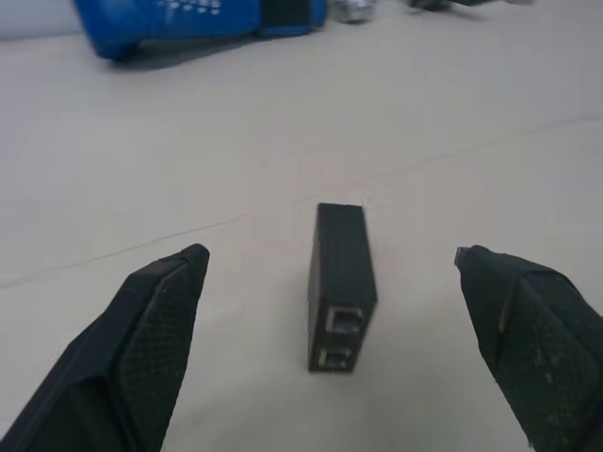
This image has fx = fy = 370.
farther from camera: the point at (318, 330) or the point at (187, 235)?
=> the point at (187, 235)
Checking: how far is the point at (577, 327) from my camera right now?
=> roughly 0.061m
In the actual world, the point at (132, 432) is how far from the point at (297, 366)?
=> roughly 0.067m
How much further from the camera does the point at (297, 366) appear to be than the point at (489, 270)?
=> roughly 0.039m
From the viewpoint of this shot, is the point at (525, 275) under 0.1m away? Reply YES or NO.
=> YES
